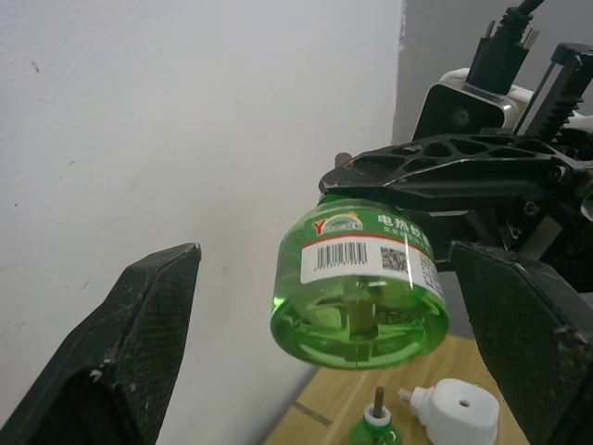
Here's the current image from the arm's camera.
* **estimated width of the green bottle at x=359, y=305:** 1.6 inches.
